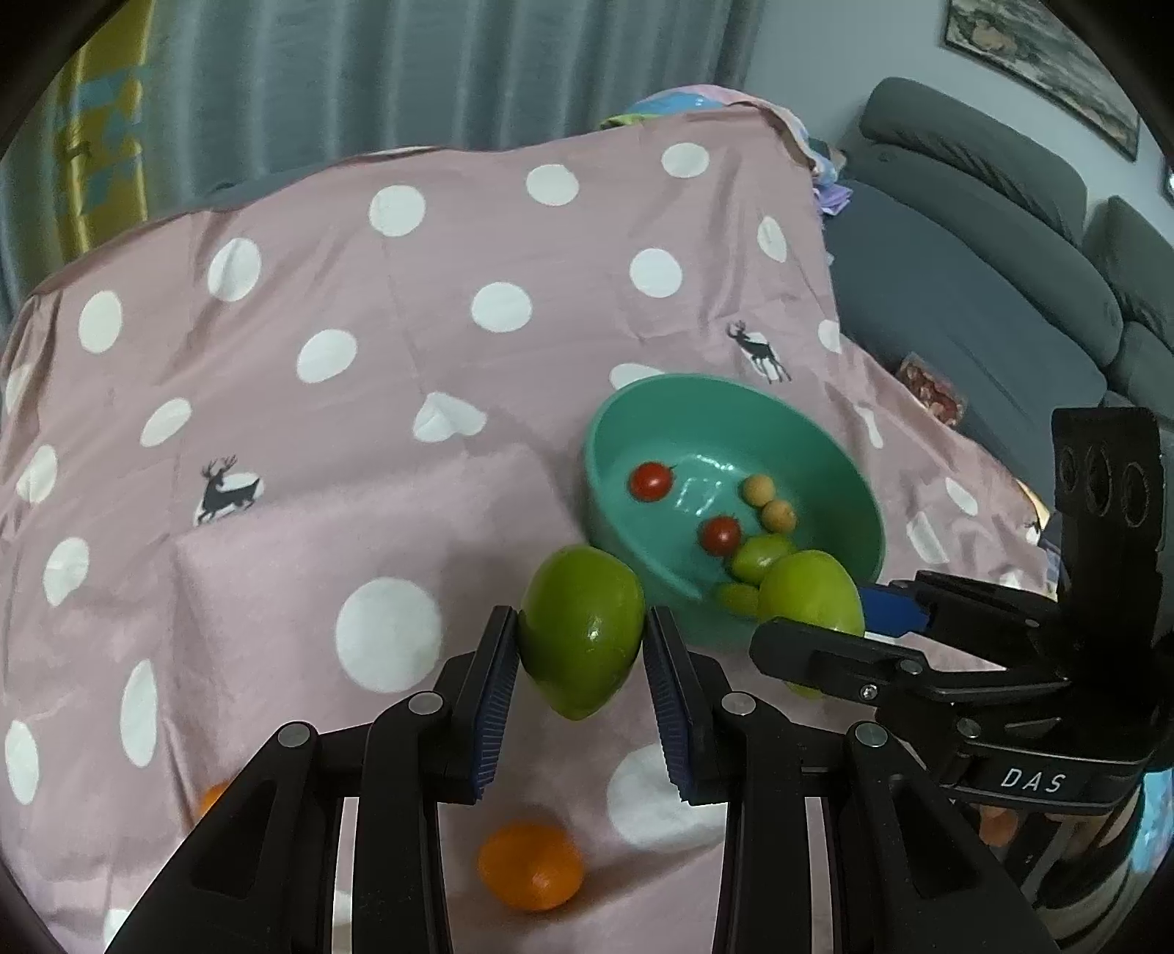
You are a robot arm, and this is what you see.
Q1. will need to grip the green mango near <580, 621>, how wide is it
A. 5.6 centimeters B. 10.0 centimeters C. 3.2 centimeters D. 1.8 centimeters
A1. C

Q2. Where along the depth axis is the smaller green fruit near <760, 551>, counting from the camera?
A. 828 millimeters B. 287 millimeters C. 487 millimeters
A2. B

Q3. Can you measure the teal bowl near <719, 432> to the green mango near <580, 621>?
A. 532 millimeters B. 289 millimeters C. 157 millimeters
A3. B

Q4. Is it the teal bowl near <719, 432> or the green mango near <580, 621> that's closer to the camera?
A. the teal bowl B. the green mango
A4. B

